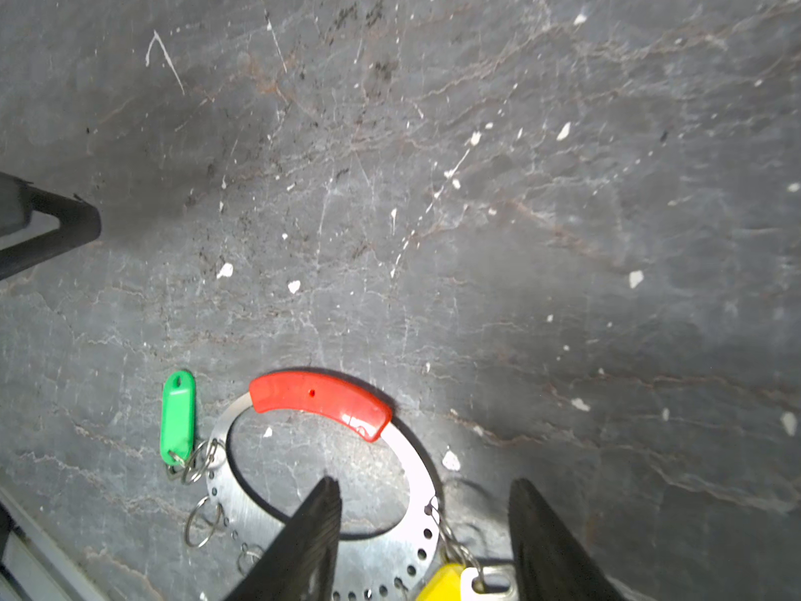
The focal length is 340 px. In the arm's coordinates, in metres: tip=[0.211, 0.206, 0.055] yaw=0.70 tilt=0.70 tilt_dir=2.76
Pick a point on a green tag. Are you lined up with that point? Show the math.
Green tag: pixel (177, 436)
Where the gripper would land if lowered vertically: (464, 448)
Error right in the image: about -0.165 m
Error up in the image: about -0.008 m, after correcting for the viewing angle (in raw pixels, the point is above the landing spot)
Image right, in the arm's axes = (cos(yaw), sin(yaw)) = (cos(0.70), sin(0.70)) = (0.765, 0.644)
Image up, in the arm's axes = (-sin(yaw), cos(yaw)) = (-0.644, 0.765)
Move = error right * image right + error up * image up = -0.165 * (0.765, 0.644) + (-0.008) * (-0.644, 0.765) = (-0.121, -0.112) m
New position = tip + move = (0.211, 0.206) + (-0.121, -0.112) = (0.090, 0.094) m
Distance to move = sqrt((-0.121)^2 + (-0.112)^2) = 0.165 m
Lined up (within 0.02 m)? 0.165 >= 0.02, so no
